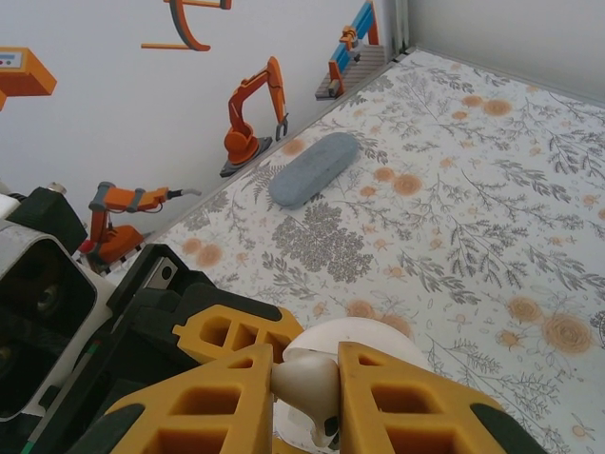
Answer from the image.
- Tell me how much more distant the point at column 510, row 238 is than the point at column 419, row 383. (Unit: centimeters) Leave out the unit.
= 37.6
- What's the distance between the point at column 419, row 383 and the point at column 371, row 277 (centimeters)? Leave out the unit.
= 40.1
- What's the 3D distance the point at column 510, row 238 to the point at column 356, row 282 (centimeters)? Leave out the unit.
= 19.2
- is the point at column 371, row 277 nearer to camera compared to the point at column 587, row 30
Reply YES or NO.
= YES.
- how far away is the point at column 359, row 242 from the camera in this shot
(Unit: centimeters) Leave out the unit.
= 50.1
